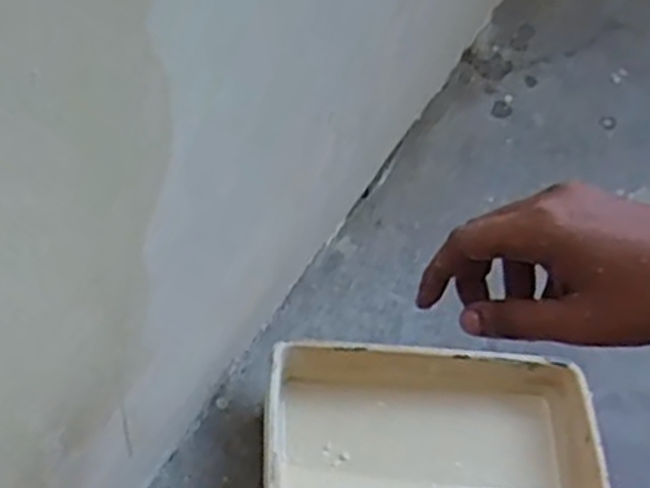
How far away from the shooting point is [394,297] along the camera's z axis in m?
0.930

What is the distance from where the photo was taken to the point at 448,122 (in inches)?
43.34

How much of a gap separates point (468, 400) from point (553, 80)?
492 mm

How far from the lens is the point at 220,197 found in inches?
22.70

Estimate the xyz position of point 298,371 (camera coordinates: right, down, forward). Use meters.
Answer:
(-0.025, 0.121, 0.804)

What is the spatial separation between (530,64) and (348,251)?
39.2 cm

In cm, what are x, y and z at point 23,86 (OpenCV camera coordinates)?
(-10.9, -5.7, 30.2)

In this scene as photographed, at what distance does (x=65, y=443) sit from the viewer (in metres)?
0.499

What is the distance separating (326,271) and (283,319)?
80 millimetres

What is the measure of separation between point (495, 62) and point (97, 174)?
873 mm

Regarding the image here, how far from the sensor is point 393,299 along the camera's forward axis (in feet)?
3.051

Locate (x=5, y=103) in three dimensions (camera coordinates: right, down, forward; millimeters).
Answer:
(-113, -50, 295)

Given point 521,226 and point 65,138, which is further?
point 521,226

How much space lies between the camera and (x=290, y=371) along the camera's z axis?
80.3cm

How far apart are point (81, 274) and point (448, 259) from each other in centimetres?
18.9

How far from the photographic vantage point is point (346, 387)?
2.687ft

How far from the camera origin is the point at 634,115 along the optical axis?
114.3 centimetres

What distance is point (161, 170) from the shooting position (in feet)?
1.459

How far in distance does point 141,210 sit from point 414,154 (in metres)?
0.632
